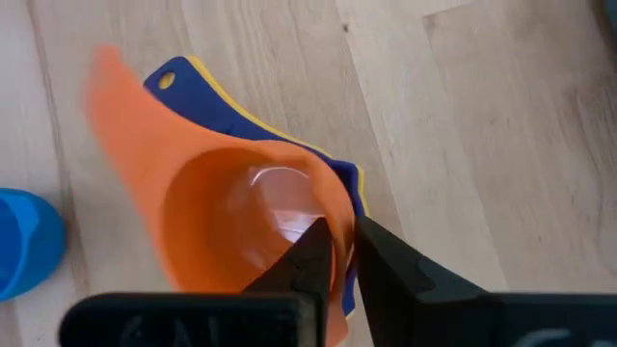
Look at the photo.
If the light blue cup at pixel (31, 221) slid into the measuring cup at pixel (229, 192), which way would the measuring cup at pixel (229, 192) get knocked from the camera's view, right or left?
Right

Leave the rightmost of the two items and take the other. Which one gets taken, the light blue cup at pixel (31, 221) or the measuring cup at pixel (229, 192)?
The light blue cup

